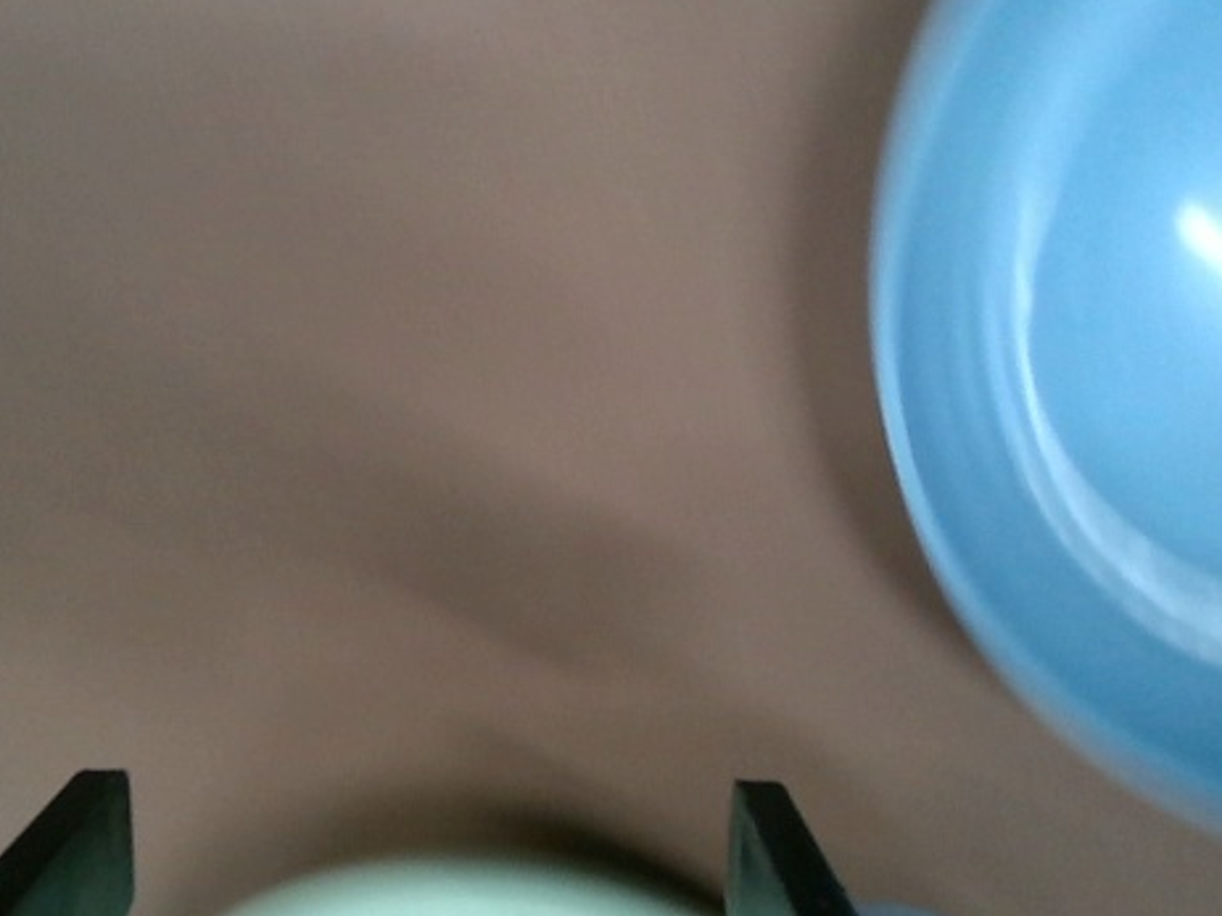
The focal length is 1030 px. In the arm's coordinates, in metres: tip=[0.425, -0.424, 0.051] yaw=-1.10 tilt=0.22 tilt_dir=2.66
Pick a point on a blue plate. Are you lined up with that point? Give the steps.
Blue plate: pixel (1101, 296)
Going straight down, the gripper lands at: (495, 675)
Gap right in the image ≈ 0.109 m
Gap up in the image ≈ 0.079 m
Image right, in the arm's axes = (cos(yaw), sin(yaw)) = (cos(-1.10), sin(-1.10)) = (0.454, -0.891)
Image up, in the arm's axes = (-sin(yaw), cos(yaw)) = (0.891, 0.454)
Move = gap right × image right + gap up × image up = 0.109 × (0.454, -0.891) + 0.079 × (0.891, 0.454) = (0.120, -0.061) m
Goal = tip + move = (0.425, -0.424) + (0.120, -0.061) = (0.545, -0.485) m
Length of the move = √(0.120² + (-0.061)²) = 0.135 m
Lined up (within 0.02 m)? 0.135 ≥ 0.02, so no
